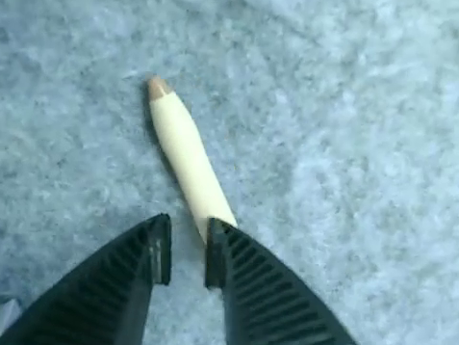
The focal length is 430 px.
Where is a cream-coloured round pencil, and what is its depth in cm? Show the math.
Position in the image: (177, 131)
Endpoints: (153, 78), (215, 217)
Span in pixels = √((215 − 153)² + (217 − 78)²) = 152 px
Actual span ≈ 4.4 cm
Distance from the camera = focal length × actual span / span in pixels = 430 × 4.4 / 152 = 12.4 cm
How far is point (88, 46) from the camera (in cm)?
11.6
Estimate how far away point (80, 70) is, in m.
0.117
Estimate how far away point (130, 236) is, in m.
0.114
